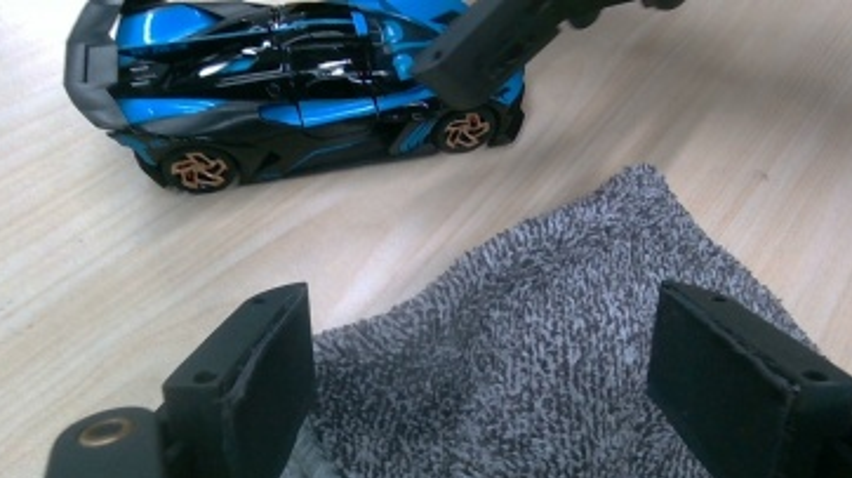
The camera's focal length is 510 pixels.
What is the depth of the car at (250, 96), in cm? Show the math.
Real size: about 14.1 cm
Opposite edges: (71, 96), (521, 96)
Size in the image = 521 - 71 = 450 px
Depth = focal length * real size / size in the image = 510 * 14.1 / 450 = 16.0 cm
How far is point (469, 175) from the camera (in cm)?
18.7
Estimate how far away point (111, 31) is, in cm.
16.4
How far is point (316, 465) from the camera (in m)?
0.111
